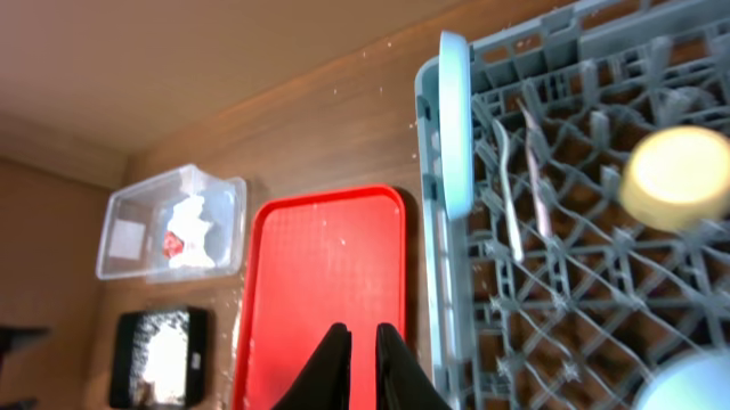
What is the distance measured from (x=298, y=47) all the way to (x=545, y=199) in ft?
1.499

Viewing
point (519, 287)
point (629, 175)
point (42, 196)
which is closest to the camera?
point (629, 175)

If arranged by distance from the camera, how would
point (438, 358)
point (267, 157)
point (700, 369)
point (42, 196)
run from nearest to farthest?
1. point (700, 369)
2. point (438, 358)
3. point (267, 157)
4. point (42, 196)

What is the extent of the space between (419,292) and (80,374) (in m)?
0.857

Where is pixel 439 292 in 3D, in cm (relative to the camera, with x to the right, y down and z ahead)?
(7.5, 8.6, 35.7)

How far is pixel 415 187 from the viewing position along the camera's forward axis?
506 millimetres

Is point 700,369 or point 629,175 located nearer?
point 700,369

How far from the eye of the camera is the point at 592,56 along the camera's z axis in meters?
0.392

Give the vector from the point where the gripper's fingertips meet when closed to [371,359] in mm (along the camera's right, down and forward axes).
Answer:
(13, 168, 385)

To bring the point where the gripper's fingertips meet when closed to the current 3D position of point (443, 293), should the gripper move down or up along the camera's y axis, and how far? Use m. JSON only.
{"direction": "down", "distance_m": 0.056}

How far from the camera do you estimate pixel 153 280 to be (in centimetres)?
80.6

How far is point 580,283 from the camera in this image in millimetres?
365

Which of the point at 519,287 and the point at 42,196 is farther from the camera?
the point at 42,196

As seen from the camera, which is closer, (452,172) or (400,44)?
(452,172)

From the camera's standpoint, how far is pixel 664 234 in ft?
1.097

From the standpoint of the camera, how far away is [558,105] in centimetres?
41.3

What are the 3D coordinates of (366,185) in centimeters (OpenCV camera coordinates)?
(0.8, -2.8, 55.1)

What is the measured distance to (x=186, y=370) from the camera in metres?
0.632

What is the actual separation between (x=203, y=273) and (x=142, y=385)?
0.268 meters

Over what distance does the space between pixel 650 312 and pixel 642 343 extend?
0.029 metres

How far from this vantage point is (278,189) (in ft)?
2.141

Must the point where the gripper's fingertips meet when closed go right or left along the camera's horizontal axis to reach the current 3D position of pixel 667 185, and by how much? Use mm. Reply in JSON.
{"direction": "right", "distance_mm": 220}

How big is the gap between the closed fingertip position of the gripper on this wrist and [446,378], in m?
0.293

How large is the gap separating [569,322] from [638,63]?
0.276 metres

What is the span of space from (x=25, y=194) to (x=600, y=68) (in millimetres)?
1110

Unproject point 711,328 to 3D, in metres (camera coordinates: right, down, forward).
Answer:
(0.291, 0.104, 0.305)

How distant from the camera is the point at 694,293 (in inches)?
12.33
